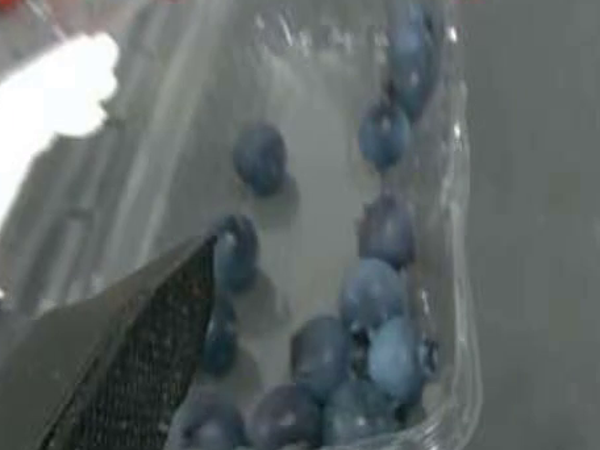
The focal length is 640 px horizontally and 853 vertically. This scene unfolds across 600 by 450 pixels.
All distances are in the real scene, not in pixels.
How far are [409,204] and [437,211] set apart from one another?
0.01 meters

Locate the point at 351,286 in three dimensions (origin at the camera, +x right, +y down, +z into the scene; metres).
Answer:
(0.016, 0.014, 0.193)

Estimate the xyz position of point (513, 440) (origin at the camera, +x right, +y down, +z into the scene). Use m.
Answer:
(0.062, 0.047, 0.179)

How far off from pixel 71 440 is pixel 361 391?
10.3 centimetres

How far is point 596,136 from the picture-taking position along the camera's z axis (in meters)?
0.25

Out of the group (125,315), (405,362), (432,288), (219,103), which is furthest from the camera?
(219,103)

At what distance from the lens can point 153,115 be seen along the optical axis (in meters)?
0.24

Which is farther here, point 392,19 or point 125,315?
point 392,19

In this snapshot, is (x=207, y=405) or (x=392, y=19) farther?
(x=392, y=19)

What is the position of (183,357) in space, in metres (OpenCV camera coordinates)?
(-0.019, 0.017, 0.114)

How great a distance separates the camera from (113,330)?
0.318 feet

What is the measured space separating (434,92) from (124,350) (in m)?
0.21

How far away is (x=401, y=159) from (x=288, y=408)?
0.10m

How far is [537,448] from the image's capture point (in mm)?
176

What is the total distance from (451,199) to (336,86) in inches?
2.92

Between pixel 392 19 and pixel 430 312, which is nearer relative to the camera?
pixel 430 312

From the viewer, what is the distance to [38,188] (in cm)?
22.8

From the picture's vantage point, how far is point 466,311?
207 mm

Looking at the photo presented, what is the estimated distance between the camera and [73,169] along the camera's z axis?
23.2 cm

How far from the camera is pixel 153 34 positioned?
27.5 cm

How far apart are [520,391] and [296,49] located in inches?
6.61

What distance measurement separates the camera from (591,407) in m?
0.18

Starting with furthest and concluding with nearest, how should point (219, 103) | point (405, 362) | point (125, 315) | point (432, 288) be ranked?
point (219, 103), point (432, 288), point (405, 362), point (125, 315)
